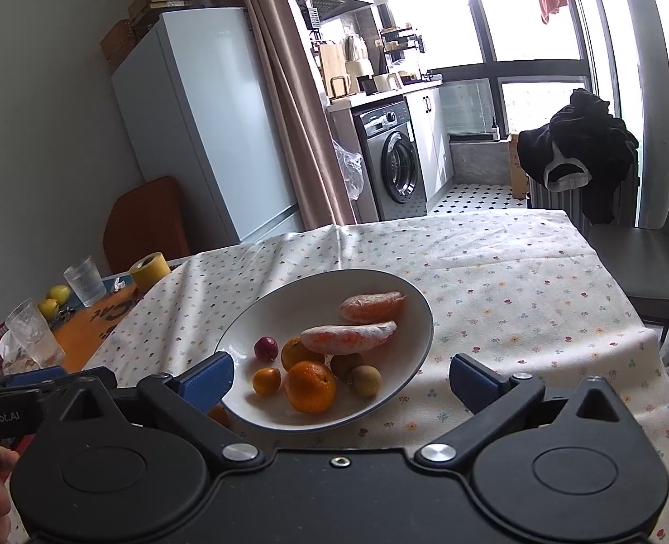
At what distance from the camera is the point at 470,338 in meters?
0.287

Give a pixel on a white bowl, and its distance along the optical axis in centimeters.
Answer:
(294, 292), 37.5 centimeters

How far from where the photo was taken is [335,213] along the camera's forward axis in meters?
1.407

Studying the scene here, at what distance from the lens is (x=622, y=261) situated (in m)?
0.706

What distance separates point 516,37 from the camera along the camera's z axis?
5.873ft

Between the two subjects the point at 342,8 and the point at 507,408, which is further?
the point at 342,8

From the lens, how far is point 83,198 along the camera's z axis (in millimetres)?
1073

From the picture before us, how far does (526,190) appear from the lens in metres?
2.060

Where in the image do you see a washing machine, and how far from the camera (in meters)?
[394,156], 1.826 meters

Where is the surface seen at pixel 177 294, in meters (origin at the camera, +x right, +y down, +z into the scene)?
(-0.265, 0.038, 0.528)

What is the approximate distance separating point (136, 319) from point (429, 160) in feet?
7.190

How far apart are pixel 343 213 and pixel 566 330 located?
1252 mm

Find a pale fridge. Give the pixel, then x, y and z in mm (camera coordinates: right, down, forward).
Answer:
(204, 125), at (-417, -469, 951)

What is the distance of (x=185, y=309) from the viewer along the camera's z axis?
45.7 centimetres

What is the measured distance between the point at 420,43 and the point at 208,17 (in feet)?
6.383

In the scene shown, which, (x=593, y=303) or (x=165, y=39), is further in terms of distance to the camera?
(x=165, y=39)

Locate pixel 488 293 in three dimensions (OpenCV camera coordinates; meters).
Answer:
(0.162, 0.023, 0.330)

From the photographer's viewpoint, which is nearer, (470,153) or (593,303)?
(593,303)

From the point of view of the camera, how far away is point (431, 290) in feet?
1.195

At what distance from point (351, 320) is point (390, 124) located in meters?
1.732

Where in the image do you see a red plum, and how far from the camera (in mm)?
(266, 349), 317 mm
